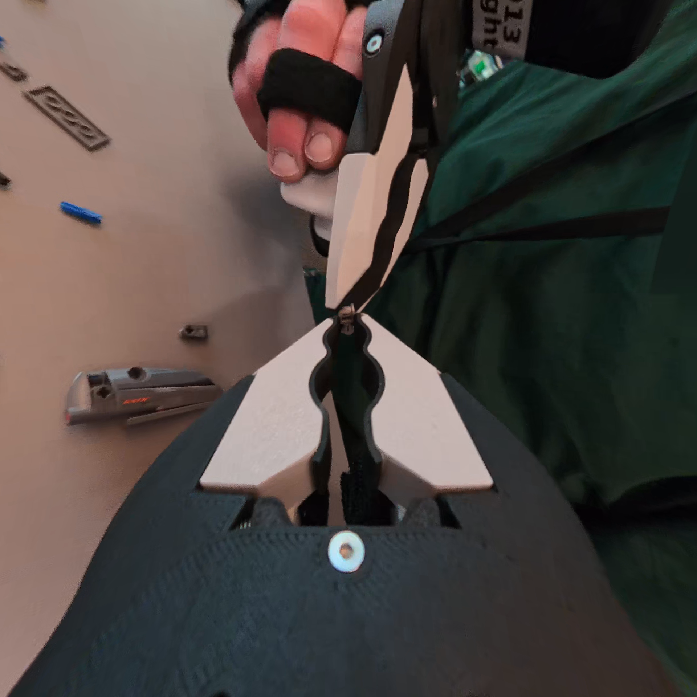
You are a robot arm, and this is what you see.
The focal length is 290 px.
quick q: the spot at pixel x=398, y=32 farther from cam than the spot at pixel x=692, y=422?
Options: Yes | No
No
Check: the spot at pixel x=516, y=8 nearer than 300 mm to camera?
Options: Yes | No
Yes
Can you tell me whether the spot at pixel x=385, y=141 or the spot at pixel x=135, y=36 is closer to the camera?
Options: the spot at pixel x=385, y=141 | the spot at pixel x=135, y=36
the spot at pixel x=385, y=141
Need depth of the spot at pixel x=534, y=267 from the camera.
Options: 53 mm | 86 mm | 141 mm | 231 mm
231 mm
